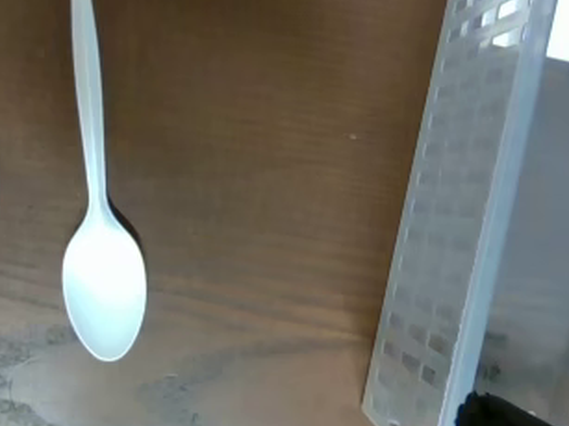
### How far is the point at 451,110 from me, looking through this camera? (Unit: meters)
Looks like 0.285 meters.

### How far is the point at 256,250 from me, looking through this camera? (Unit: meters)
Looks like 0.291 meters.

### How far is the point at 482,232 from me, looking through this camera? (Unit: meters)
Looks like 0.228 meters.

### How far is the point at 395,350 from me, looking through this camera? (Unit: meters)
Looks like 0.288 meters.

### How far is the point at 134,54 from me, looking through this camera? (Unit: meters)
Looks like 0.269 meters.

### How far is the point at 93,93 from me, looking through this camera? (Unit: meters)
Looks like 0.264 meters.

